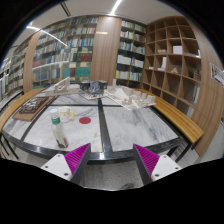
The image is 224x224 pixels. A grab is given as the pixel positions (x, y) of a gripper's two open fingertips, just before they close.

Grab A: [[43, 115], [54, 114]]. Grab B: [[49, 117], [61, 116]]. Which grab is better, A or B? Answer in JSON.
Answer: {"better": "B", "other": "finger_hits_object"}

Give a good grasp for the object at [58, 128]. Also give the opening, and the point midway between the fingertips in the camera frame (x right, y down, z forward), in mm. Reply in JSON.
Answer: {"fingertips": [[49, 120], [61, 116]], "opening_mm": 61, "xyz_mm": [-237, 29, 310]}

